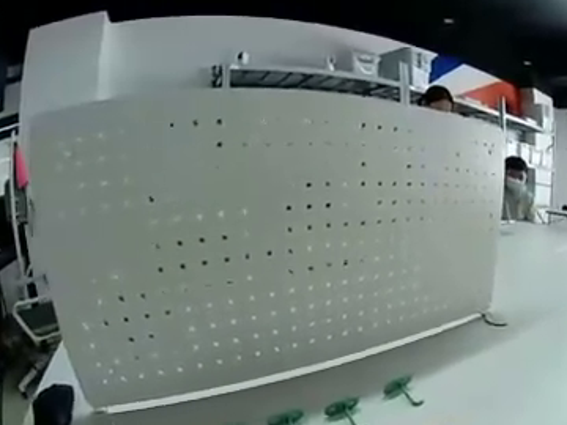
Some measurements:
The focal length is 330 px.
Prompt: closer to camera: the surface at x=451, y=224 or the surface at x=216, y=194?
Response: The surface at x=216, y=194.

Prompt: Who is nearer to the camera, the surface at x=93, y=273 or the surface at x=489, y=224?
Response: The surface at x=93, y=273.

Prompt: How far is the surface at x=54, y=340 from me, looking through this camera?
Response: 149.0 centimeters.

Prompt: Which of these is closer to the viewer: the surface at x=493, y=158 or the surface at x=279, y=414?
Response: The surface at x=279, y=414.

